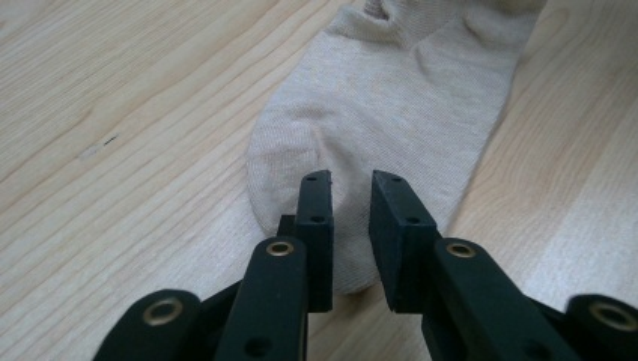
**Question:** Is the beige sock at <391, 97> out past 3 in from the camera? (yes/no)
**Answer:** yes

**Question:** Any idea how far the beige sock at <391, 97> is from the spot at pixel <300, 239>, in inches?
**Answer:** 3.1 in

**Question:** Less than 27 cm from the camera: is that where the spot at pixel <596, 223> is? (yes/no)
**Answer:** yes

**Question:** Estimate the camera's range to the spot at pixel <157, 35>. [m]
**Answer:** 0.165 m

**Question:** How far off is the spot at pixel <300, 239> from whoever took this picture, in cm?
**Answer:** 7.2 cm

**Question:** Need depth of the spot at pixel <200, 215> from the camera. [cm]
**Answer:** 12.0 cm

